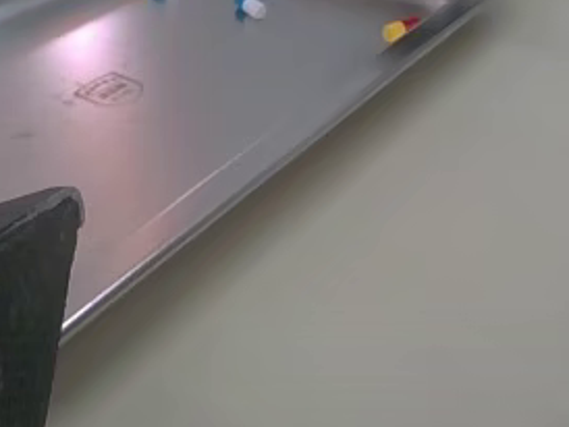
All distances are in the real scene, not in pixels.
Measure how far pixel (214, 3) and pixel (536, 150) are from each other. That's roughly 171 millimeters.
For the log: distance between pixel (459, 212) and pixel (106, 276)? Just about 105 millimeters.
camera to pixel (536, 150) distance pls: Somewhere near 265 millimeters.
